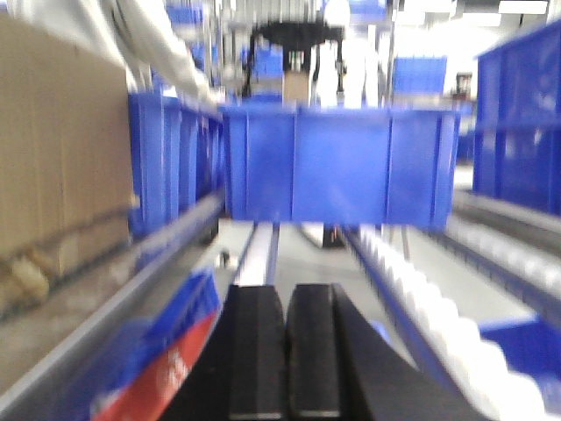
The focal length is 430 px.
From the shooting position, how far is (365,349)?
8.6cm

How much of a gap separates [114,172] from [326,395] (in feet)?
1.463

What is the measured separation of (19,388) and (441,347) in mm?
251

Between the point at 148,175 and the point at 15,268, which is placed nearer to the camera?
the point at 15,268

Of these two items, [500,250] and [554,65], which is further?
[554,65]

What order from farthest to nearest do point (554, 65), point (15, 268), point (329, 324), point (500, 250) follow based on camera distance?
point (554, 65)
point (500, 250)
point (15, 268)
point (329, 324)

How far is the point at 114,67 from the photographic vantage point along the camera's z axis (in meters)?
0.465

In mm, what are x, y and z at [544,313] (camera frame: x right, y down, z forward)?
(255, 113, 420)

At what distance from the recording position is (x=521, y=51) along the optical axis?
31.37 inches

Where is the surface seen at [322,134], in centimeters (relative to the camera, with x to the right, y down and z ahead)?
(6.0, -8.7, 61.6)

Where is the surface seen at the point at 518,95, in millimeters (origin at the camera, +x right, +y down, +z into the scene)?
(442, -187, 810)

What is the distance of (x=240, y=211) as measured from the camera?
0.643 metres

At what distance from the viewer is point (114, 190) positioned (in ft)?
1.557

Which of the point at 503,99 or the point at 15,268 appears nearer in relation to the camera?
the point at 15,268

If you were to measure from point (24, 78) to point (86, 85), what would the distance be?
9.4cm

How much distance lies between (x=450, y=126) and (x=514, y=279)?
0.751 ft

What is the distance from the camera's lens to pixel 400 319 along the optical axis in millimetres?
370

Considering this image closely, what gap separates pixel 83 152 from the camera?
403 millimetres

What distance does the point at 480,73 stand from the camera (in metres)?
0.905

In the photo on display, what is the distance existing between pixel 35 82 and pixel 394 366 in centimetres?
34.4

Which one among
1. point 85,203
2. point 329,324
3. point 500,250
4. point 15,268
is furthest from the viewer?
point 500,250

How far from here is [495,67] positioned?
0.865 meters

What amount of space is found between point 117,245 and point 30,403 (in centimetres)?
27.1
